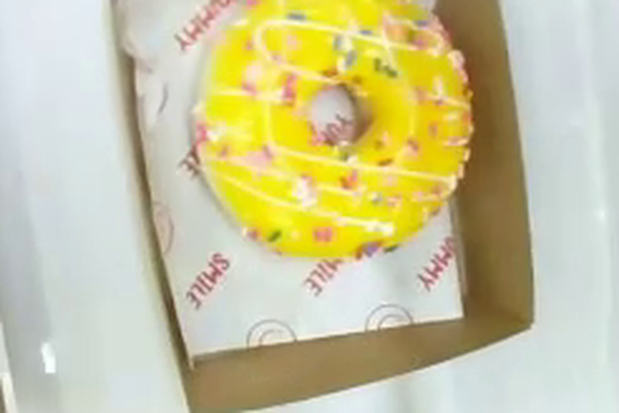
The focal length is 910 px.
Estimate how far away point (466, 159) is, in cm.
32.2
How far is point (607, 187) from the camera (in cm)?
36.0
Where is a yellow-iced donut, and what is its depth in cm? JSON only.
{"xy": [313, 197], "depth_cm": 28.3}
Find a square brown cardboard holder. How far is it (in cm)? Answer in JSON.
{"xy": [257, 376], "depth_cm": 30.3}
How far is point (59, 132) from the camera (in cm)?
29.4
